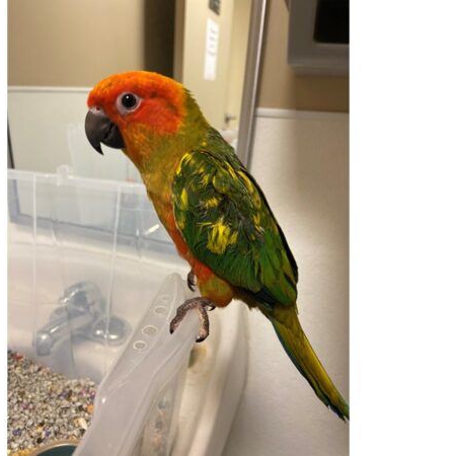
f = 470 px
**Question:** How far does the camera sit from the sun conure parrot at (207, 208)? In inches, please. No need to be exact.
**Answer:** About 12 in

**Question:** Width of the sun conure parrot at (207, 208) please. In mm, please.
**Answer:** About 65 mm

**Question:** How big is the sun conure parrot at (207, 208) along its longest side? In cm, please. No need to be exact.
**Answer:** About 27 cm

